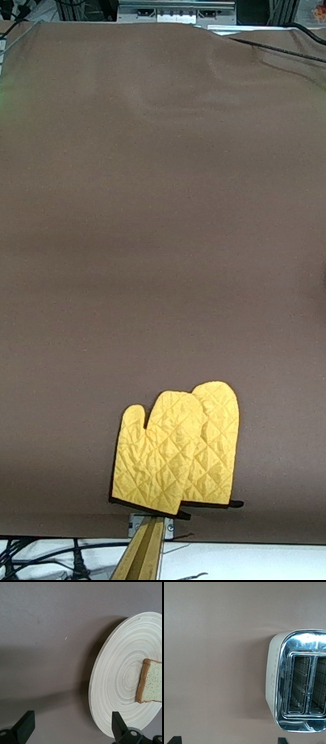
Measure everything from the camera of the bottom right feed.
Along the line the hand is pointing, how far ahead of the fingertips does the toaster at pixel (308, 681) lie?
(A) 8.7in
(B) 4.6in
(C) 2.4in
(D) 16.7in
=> A
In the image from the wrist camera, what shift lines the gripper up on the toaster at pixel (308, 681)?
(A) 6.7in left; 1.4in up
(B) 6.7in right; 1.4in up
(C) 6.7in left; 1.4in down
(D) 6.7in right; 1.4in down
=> B
